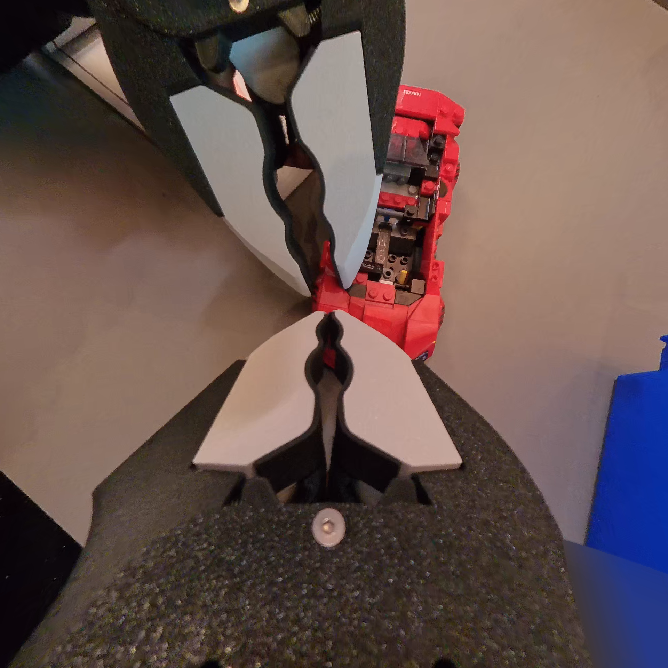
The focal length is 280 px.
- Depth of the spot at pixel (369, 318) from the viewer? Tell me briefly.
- Its depth is about 149 mm.
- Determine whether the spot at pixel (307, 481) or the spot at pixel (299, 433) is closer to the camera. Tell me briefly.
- The spot at pixel (299, 433) sits closer.
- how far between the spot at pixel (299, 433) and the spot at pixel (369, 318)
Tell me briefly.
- It comes to 89 mm.
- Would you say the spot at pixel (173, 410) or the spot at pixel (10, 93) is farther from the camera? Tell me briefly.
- It's the spot at pixel (10, 93).
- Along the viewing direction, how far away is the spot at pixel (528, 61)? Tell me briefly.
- About 218 mm.
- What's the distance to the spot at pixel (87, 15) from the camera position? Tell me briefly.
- Close to 159 mm.
